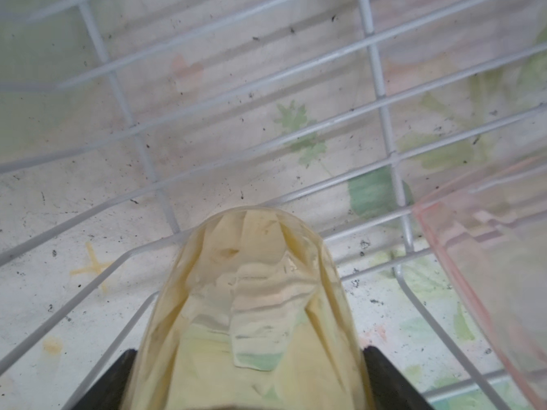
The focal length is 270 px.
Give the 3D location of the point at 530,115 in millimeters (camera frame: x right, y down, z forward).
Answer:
(141, -46, 165)

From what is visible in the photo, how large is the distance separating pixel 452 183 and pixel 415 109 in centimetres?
4.7

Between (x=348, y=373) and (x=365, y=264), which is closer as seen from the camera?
(x=348, y=373)

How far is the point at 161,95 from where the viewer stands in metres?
0.139

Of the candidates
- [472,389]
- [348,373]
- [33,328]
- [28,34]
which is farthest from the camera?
[472,389]

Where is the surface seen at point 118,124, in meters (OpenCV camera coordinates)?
(-0.082, -0.040, 0.140)

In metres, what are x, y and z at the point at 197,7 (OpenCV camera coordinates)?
(-0.037, -0.089, 0.132)

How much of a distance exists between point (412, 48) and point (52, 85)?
184mm

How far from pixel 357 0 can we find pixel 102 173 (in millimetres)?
155

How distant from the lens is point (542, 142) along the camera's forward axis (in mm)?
170

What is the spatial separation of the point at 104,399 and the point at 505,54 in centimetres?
22.2

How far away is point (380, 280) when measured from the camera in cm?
18.0

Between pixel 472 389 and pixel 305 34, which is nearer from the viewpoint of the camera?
pixel 305 34

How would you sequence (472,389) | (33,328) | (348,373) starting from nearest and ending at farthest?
(348,373) < (33,328) < (472,389)

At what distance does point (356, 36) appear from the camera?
0.144m

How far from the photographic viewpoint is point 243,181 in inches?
6.08

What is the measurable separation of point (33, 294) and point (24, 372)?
5.8 cm

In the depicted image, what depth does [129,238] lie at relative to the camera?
155mm

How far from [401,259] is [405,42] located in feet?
0.372

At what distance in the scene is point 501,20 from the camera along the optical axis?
0.150 metres

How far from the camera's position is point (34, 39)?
0.126 m

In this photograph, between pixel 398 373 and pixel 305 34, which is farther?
pixel 305 34

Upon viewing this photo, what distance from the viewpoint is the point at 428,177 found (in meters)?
0.167
